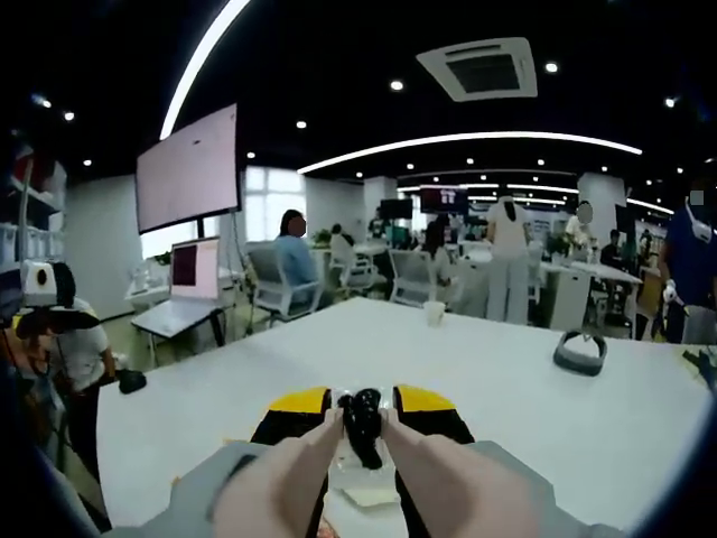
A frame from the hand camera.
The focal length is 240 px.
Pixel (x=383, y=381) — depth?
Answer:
512 mm.
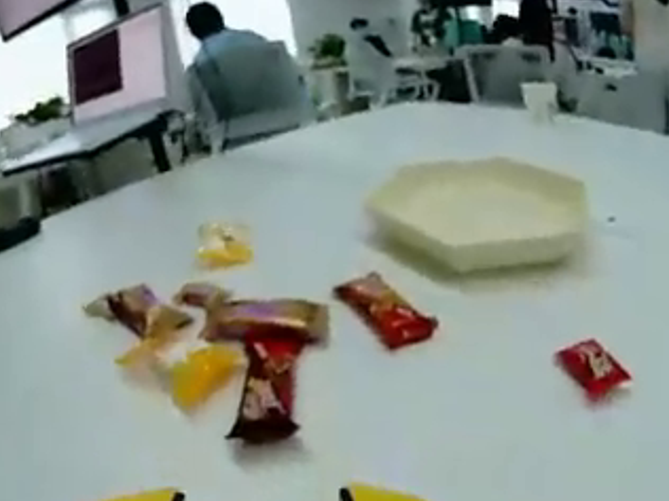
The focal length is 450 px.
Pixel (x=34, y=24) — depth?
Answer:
782 mm.
